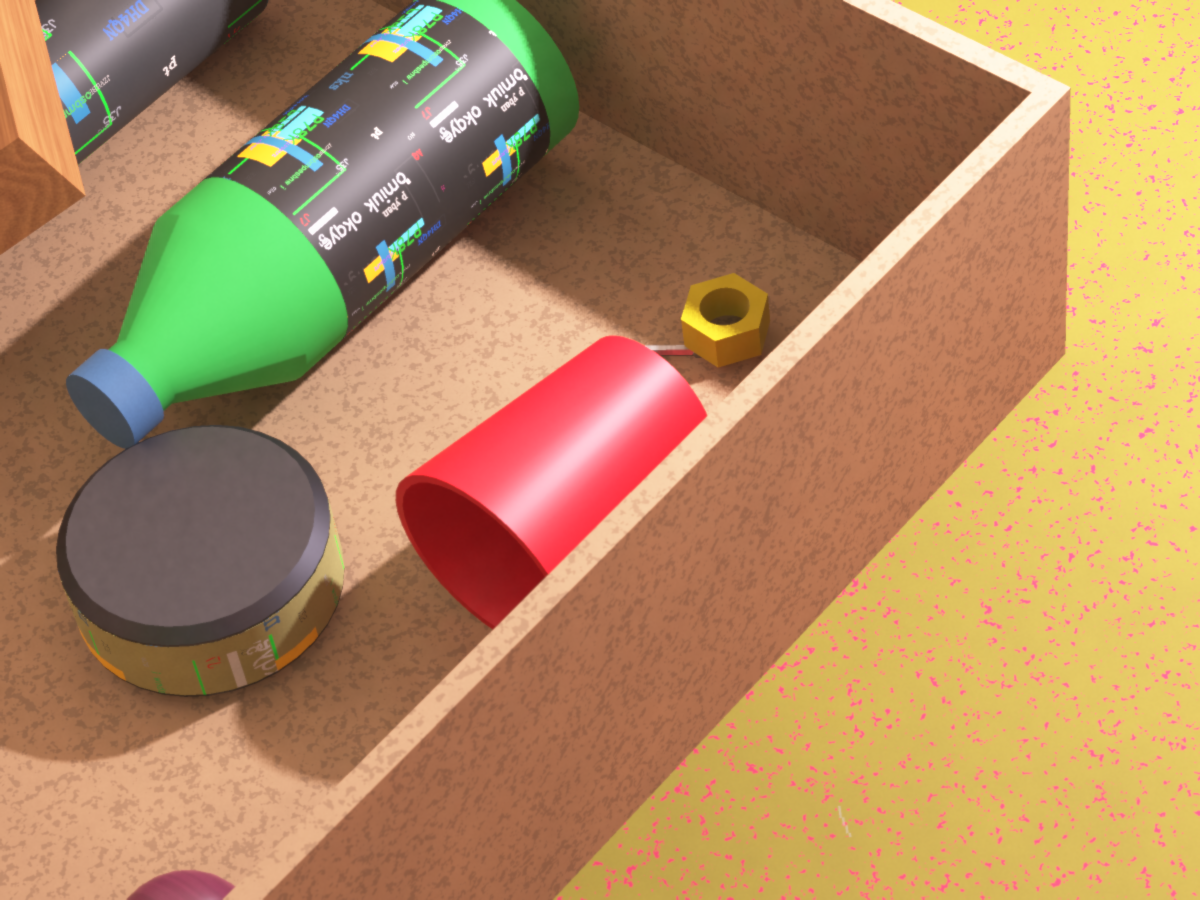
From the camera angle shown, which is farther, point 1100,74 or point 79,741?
point 1100,74

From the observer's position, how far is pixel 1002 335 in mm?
976

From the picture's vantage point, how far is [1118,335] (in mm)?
1026

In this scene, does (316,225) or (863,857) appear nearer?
(863,857)

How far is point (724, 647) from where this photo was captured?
36.39 inches

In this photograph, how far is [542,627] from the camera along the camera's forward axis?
2.724ft

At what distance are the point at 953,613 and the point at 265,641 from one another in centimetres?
20.9

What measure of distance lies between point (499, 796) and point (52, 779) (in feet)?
0.554

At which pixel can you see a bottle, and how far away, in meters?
(331,209), 1.002 meters

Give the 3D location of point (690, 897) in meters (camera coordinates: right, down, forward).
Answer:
(0.026, 0.129, 0.909)

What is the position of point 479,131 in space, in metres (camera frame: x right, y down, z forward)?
(-0.039, -0.104, 1.031)

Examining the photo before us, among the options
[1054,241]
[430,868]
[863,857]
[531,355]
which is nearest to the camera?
[430,868]

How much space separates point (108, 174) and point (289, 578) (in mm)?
228

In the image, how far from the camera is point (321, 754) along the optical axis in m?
0.950

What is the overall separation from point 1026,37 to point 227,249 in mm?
307

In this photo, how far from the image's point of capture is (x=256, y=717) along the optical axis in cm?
96.1

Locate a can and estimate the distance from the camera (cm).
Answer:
[201,560], 95.7 cm

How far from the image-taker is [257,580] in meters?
0.950

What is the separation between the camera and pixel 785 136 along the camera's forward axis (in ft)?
3.393
